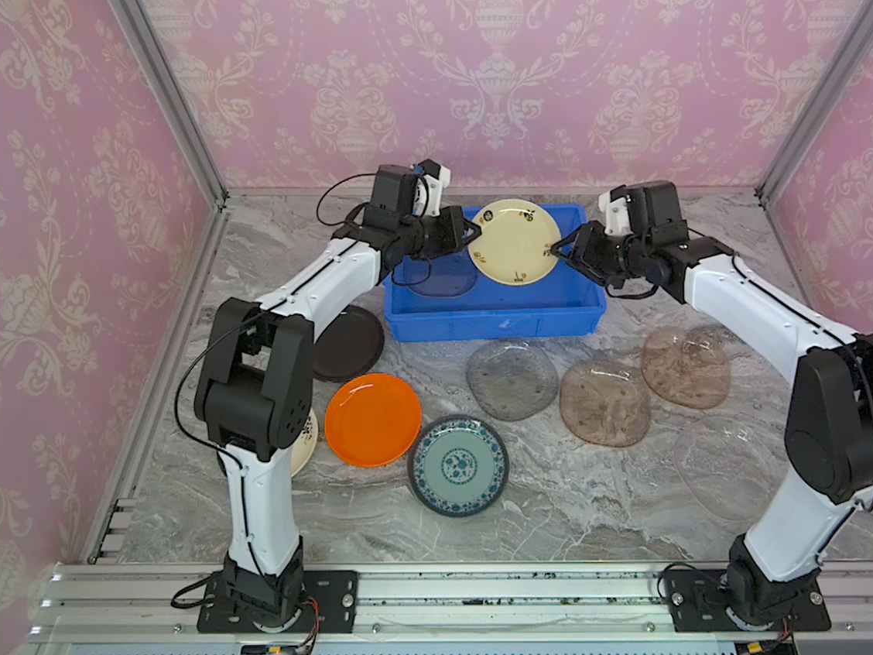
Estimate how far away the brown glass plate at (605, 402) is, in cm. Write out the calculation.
Real size ≈ 15.3 cm
Opposite edges: (605, 356), (605, 448)
Size in pixels = 448 − 356 = 92 px
Focal length ≈ 580 px
Distance = focal length × real size ÷ size in pixels = 580 × 15.3 ÷ 92 = 96.5 cm
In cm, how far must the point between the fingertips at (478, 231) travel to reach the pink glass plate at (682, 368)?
41.7
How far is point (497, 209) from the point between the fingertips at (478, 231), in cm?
4.9
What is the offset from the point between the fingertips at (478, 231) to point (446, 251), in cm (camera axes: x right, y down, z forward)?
-5.1, 3.1, -9.0
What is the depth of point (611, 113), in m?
1.122
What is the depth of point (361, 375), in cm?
96.6
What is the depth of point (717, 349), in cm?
98.8
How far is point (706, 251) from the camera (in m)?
0.671
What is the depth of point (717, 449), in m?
0.885
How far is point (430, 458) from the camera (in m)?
0.874
